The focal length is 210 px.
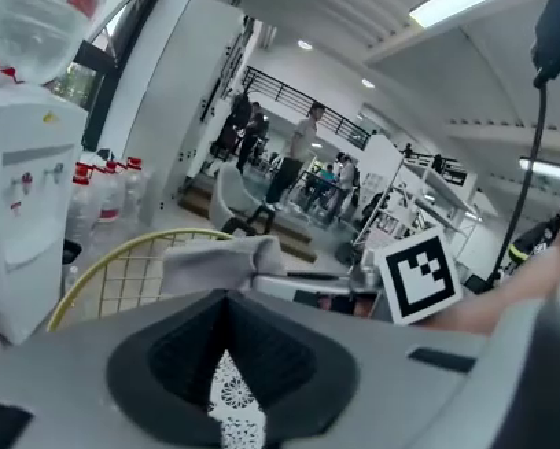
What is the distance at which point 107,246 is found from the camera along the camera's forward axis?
3.339ft

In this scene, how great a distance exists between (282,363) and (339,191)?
14.485 ft

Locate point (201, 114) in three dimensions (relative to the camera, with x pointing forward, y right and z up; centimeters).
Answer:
(144.8, -61.5, 89.4)

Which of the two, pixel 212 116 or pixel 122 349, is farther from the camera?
pixel 212 116

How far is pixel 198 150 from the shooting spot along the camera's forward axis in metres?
2.073

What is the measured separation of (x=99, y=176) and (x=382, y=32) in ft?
10.574

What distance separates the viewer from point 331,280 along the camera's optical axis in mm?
216

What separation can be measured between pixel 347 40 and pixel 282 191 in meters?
2.367

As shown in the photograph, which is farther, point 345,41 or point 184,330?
point 345,41

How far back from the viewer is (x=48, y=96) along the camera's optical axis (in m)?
0.227

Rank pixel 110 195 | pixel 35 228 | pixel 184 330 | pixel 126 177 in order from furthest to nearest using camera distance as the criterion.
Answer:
pixel 126 177, pixel 110 195, pixel 35 228, pixel 184 330

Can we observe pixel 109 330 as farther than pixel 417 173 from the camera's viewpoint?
No

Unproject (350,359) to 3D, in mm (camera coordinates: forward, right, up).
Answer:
(63, 24, -42)

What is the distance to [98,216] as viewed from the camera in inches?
33.09

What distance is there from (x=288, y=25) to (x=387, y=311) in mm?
3250

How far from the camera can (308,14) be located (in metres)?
1.997

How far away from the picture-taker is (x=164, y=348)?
6.1cm

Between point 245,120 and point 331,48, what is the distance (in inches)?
65.68

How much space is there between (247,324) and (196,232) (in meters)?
0.331

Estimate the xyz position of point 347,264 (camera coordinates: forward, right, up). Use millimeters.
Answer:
(3527, 1123, -661)

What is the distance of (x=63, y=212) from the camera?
0.444 meters

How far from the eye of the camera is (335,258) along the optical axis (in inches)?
137.82

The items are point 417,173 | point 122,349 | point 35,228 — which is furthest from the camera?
point 417,173
